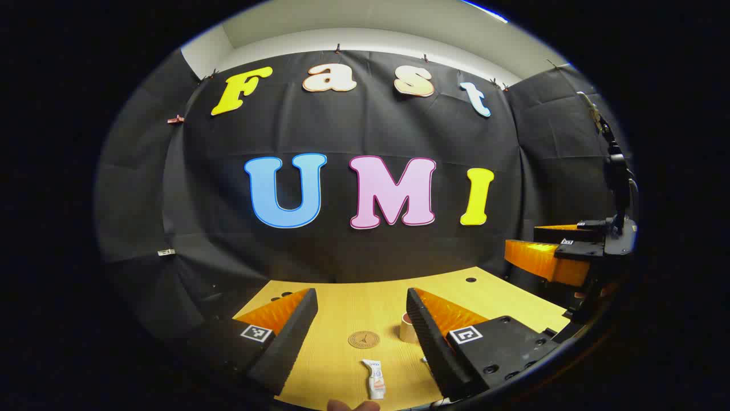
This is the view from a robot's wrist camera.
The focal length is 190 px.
<question>Find the depth of the desk at pixel (341, 308). Reply in plain English.</question>
<answer>It's 574 millimeters away.</answer>
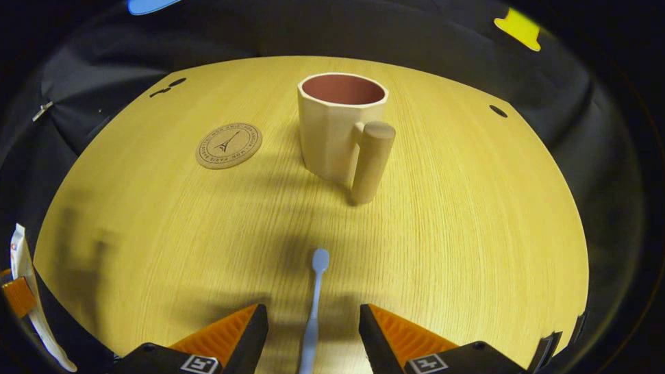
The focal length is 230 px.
<question>Find the depth of the spot at (427, 151). Reply in plain English.</question>
<answer>It's 274 millimeters away.</answer>
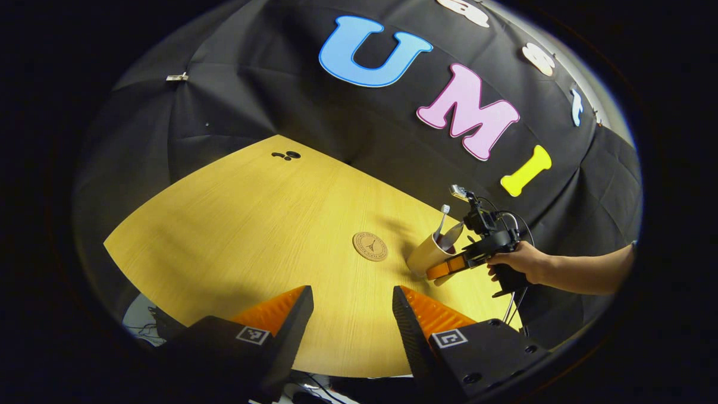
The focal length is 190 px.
<question>Find the depth of the wooden desk at pixel (244, 225). Reply in plain English.</question>
<answer>It's 292 millimeters away.</answer>
